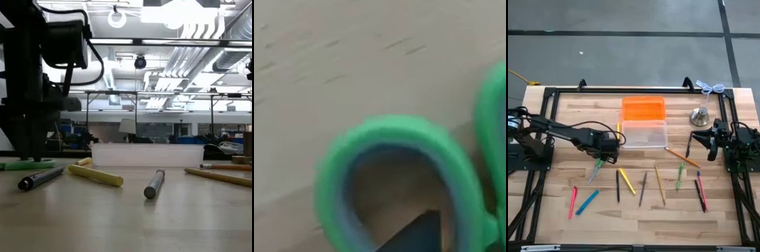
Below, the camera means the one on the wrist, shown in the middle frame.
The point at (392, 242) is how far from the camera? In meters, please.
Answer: The point at (392, 242) sits about 0.086 meters away.
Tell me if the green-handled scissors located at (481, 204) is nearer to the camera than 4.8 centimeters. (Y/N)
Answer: N
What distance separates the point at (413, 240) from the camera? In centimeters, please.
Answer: Depth: 8.6 centimeters.
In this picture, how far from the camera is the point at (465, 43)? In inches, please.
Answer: Estimated at 4.3 inches.
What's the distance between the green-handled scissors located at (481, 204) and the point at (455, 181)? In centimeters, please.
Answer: Just about 0.9 centimeters.
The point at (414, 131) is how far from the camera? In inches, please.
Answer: The depth is 4.1 inches.
